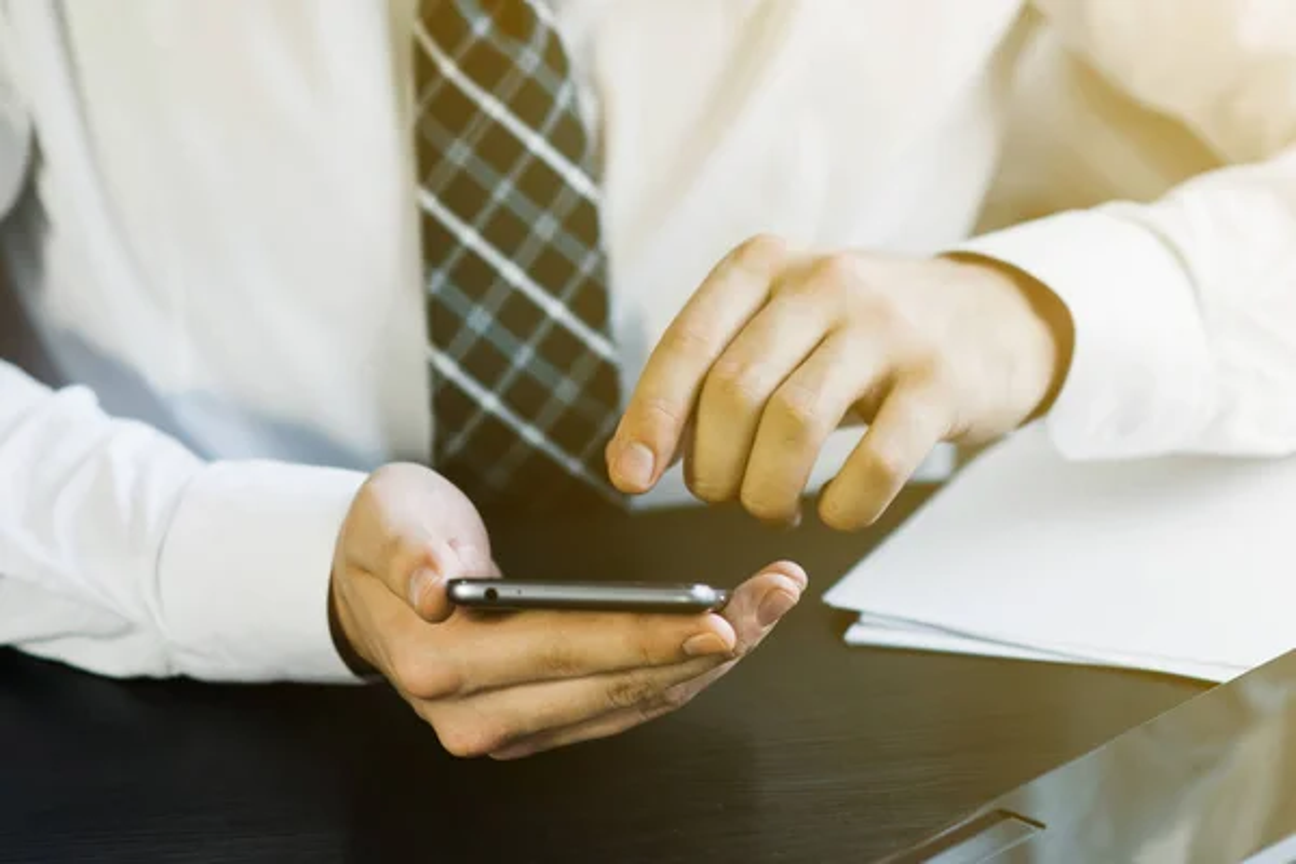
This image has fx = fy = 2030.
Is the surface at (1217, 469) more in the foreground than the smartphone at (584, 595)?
no

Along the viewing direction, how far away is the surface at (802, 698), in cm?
Depth: 79.2cm.

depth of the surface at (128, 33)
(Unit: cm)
101.2cm.

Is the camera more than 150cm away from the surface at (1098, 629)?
no

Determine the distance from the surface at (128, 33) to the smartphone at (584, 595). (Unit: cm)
Around 47.3cm, point to point.

